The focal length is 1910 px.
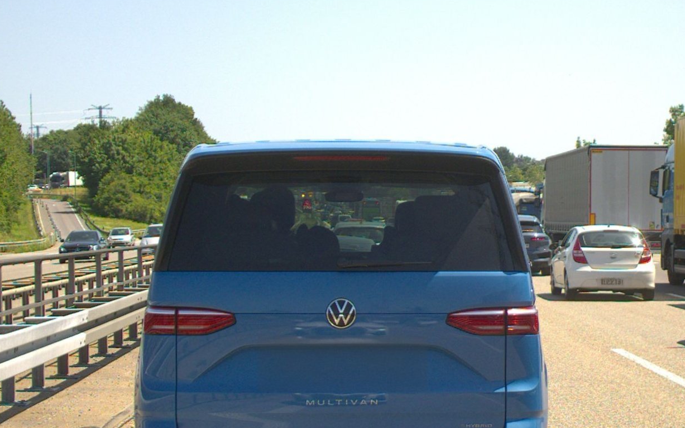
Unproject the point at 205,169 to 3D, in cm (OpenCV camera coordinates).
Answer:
(-61, -20, 857)

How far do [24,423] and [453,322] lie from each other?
5952 mm

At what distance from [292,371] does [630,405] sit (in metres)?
8.10

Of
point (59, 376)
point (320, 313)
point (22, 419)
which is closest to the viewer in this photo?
point (320, 313)

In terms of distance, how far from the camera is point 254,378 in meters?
8.40

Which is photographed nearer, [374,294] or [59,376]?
[374,294]

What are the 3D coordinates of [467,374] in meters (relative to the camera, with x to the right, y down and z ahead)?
(0.55, 0.70, 8.42)

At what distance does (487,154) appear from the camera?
867cm

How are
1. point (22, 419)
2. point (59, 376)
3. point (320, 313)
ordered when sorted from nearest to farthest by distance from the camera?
point (320, 313)
point (22, 419)
point (59, 376)

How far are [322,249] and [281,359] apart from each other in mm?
532

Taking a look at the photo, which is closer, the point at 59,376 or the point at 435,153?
the point at 435,153

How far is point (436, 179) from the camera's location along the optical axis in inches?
335

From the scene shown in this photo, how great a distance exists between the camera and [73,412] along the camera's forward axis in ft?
46.9

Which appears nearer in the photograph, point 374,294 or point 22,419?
point 374,294

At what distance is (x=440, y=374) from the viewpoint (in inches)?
330

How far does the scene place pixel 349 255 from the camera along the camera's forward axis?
8.46 meters

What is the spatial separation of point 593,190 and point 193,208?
188 ft

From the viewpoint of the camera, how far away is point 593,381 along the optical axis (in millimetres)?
18098

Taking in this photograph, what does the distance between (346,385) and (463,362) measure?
52cm

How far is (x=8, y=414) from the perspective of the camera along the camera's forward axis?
14115mm

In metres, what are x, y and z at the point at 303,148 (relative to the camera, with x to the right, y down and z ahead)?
(-0.18, -0.30, 8.81)

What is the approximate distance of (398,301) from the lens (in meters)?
8.35

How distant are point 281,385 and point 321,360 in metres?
0.22
